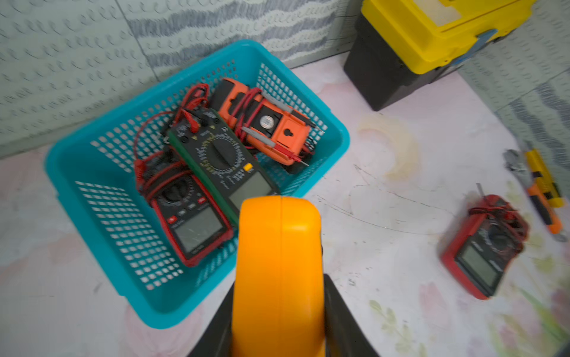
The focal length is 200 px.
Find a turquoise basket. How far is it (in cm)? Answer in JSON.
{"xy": [163, 288], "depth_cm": 24.5}
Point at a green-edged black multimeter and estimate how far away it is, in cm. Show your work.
Pixel: (228, 170)
Endpoints: (199, 179), (243, 145)
Size in the image = sqrt((243 - 199)^2 + (179 - 145)^2) = 56 px
Physical size ≈ 8.0 cm
Depth = focal length * physical size / size in the image = 200 * 8.0 / 56 = 28.6 cm
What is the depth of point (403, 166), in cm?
44.1
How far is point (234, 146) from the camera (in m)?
0.302
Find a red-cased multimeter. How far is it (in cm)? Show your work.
Pixel: (485, 246)
Endpoints: (461, 284), (511, 206)
Size in the image = sqrt((511 - 461)^2 + (284 - 206)^2) = 93 px
Physical size ≈ 17.5 cm
Depth = focal length * physical size / size in the image = 200 * 17.5 / 93 = 37.6 cm
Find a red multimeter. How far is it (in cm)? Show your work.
Pixel: (194, 223)
Endpoints: (150, 162), (211, 250)
Size in the image = sqrt((211 - 150)^2 + (250 - 162)^2) = 107 px
Physical size ≈ 15.6 cm
Depth = focal length * physical size / size in the image = 200 * 15.6 / 107 = 29.2 cm
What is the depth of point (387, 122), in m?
0.476
